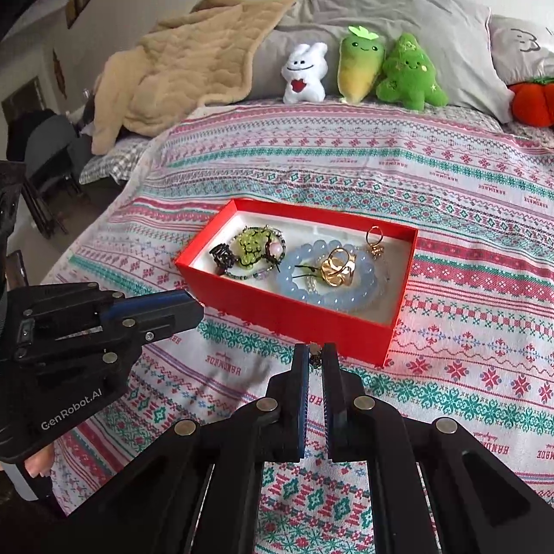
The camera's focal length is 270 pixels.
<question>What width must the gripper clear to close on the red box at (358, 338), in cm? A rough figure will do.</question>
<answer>Looks like 11 cm.</answer>
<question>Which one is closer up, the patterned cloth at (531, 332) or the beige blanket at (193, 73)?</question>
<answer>Looks like the patterned cloth.</answer>
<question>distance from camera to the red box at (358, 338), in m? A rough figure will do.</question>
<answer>The depth is 0.17 m.</answer>
